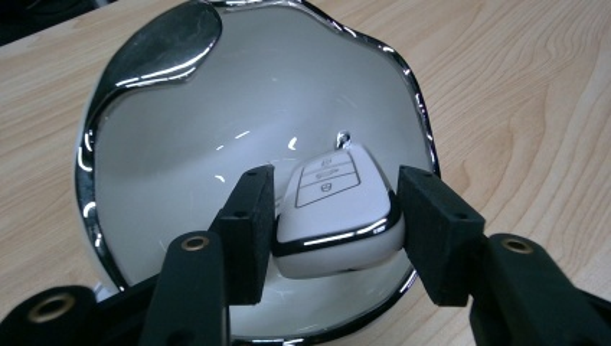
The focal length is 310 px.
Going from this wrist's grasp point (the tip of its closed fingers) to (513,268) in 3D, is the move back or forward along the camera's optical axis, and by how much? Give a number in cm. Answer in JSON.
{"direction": "back", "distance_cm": 5.4}

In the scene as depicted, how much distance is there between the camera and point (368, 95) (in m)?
0.145

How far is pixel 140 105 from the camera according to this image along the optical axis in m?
0.089

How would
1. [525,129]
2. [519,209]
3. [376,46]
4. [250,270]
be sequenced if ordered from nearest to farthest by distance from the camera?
[250,270], [376,46], [519,209], [525,129]

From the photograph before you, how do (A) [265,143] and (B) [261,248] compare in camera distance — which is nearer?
(B) [261,248]

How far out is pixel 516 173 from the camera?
0.664ft

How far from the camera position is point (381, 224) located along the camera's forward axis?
91 mm

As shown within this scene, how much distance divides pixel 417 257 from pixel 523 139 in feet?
0.598

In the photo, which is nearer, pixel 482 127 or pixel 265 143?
pixel 265 143

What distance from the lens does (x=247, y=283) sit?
7.8 cm

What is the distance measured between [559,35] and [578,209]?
17.3cm

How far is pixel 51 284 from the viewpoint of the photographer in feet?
0.561

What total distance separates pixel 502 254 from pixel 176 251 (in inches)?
2.65

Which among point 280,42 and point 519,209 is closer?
point 280,42

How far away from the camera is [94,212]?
0.077m

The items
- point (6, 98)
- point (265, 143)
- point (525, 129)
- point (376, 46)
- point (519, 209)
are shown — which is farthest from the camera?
point (6, 98)

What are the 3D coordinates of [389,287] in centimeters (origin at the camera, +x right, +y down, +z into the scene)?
(2.4, 3.3, 9.0)

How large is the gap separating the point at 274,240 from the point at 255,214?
23 millimetres

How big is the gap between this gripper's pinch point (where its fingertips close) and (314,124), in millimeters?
54

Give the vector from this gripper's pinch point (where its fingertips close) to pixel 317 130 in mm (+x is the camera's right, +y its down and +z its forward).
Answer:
(-4, -29, 44)

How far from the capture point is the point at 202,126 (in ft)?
0.455

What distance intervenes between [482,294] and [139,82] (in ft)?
0.326

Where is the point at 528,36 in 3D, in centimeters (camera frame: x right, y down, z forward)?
(19.4, -11.9, 27.0)

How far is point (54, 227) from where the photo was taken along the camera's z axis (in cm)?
18.8

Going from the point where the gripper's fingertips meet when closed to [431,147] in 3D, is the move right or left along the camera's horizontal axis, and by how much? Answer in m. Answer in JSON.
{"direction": "right", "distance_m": 0.042}

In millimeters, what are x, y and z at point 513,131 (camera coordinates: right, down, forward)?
(147, -29, 219)
